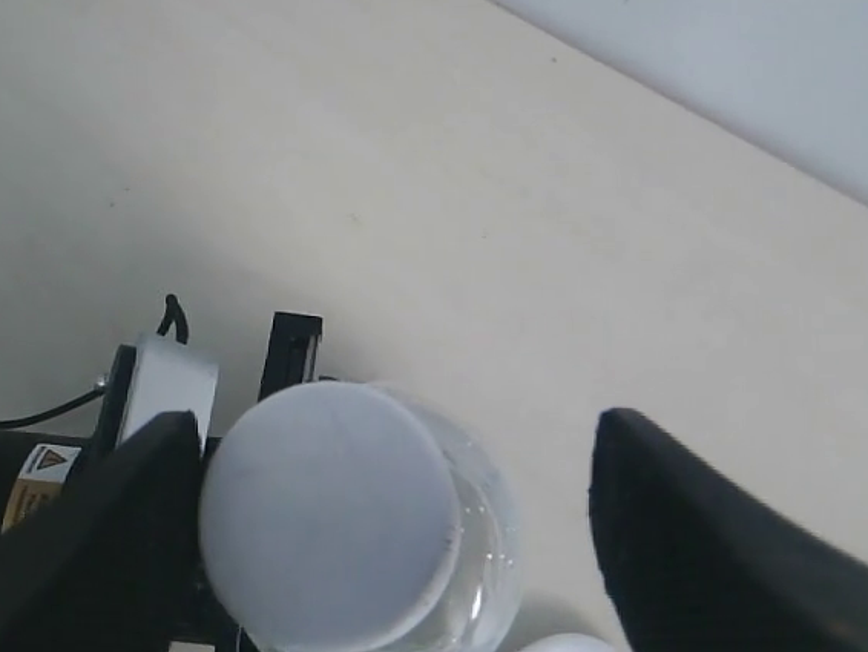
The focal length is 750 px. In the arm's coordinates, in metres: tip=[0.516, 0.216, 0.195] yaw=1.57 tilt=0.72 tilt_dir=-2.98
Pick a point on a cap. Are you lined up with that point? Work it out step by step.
Cap: at (325, 517)
Going straight down, the gripper lands at: (400, 467)
Gap right in the picture: about -0.009 m
Gap up in the picture: about -0.008 m
Picture right, in the arm's axes = (cos(yaw), sin(yaw)) = (cos(1.57), sin(1.57)) = (0.001, 1.000)
Picture up, in the arm's axes = (-sin(yaw), cos(yaw)) = (-1.000, 0.001)
Move = gap right * picture right + gap up * picture up = -0.009 * (0.001, 1.000) + (-0.008) * (-1.000, 0.001) = (0.008, -0.009) m
Goal = tip + move = (0.516, 0.216) + (0.008, -0.009) = (0.524, 0.207) m
Distance to move = sqrt(0.008^2 + (-0.009)^2) = 0.012 m
Lined up (within 0.02 m)? 0.012 < 0.02, so yes
